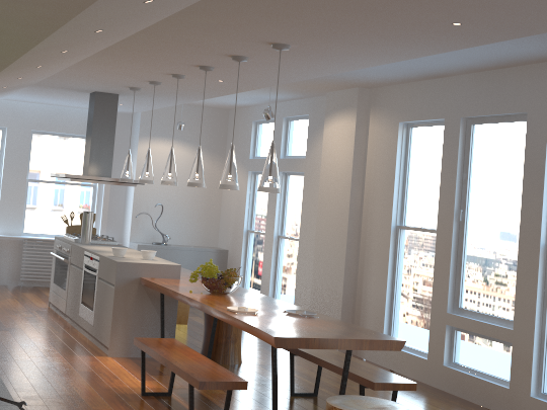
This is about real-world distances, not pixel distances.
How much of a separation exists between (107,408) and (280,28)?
2.78 m

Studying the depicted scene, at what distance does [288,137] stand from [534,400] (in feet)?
16.9

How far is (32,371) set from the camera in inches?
275

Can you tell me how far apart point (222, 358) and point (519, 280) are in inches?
104

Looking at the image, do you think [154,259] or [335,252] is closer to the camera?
[154,259]

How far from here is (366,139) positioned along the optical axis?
9.29 meters

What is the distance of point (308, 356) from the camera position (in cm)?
672

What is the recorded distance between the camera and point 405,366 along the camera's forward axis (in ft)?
27.5

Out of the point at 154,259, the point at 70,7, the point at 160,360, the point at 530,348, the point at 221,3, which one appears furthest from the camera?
the point at 154,259

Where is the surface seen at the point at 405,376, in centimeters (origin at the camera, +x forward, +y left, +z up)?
(836, -119, -154)

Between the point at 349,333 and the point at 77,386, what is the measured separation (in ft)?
7.21

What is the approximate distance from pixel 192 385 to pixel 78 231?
540cm

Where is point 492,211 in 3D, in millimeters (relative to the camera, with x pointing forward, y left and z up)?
(7517, -1787, -43)

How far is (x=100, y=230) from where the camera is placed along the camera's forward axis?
41.4ft

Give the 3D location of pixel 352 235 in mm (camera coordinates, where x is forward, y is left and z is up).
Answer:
(9281, -794, -304)

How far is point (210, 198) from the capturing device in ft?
42.0

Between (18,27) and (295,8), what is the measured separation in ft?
4.80

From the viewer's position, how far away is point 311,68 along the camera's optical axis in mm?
6926

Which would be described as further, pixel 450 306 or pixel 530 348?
pixel 450 306

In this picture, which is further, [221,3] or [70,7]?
[221,3]

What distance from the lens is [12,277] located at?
12219 millimetres

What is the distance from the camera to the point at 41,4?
12.7ft

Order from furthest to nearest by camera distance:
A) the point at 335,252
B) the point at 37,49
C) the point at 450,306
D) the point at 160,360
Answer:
1. the point at 335,252
2. the point at 450,306
3. the point at 160,360
4. the point at 37,49
